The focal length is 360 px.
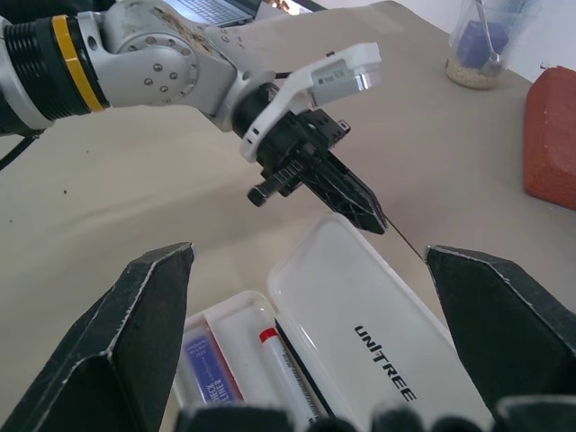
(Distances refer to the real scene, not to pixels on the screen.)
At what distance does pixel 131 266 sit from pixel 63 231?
0.304 meters

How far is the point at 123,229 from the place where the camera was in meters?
0.333

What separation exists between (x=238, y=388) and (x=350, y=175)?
0.561 feet

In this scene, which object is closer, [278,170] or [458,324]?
[458,324]

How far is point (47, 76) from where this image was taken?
0.666 feet

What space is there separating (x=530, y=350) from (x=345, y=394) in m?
0.191

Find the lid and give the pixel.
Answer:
[360,315]

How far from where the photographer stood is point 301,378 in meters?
0.252

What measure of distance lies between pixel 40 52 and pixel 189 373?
0.723 ft

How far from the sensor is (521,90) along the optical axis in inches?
22.22

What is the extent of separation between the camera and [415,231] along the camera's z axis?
0.359 metres

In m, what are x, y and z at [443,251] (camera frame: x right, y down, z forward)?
(0.041, 0.009, 0.093)

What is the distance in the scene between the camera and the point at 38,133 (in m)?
0.234

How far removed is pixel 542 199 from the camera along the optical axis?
0.403 meters

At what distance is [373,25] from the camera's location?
0.699 metres

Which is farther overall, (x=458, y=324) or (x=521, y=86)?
(x=521, y=86)

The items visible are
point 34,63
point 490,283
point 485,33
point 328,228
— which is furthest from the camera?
point 485,33

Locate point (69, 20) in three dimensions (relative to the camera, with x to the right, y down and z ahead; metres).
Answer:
(-0.126, -0.115, 0.204)
